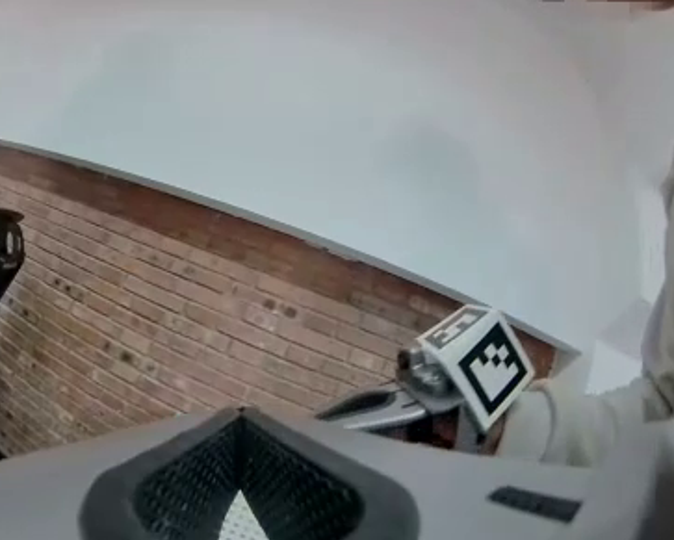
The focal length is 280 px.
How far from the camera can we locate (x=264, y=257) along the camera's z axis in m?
0.876

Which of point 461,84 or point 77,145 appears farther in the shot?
point 461,84

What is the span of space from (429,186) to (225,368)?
846 millimetres

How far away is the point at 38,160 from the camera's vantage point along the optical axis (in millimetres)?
711

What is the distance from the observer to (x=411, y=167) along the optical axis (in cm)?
88.1

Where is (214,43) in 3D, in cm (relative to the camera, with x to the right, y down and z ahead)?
(-38.8, -86.3, 81.5)

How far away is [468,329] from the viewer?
0.230 metres

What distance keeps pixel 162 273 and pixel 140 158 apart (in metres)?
0.390

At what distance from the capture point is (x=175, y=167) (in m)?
0.719

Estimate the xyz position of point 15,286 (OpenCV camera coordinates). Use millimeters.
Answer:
(-1224, 64, 623)

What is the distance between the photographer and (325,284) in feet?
2.978

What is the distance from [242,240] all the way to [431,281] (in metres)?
0.591

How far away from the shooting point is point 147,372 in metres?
0.728

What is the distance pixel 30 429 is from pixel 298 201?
1.336 m

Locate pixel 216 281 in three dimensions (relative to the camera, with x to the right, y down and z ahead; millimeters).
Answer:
(-376, 35, 829)

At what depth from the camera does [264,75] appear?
32.67 inches

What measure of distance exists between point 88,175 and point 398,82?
1217 mm

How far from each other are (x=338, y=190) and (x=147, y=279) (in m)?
0.675

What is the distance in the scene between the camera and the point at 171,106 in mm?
743

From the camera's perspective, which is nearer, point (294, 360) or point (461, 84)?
point (294, 360)
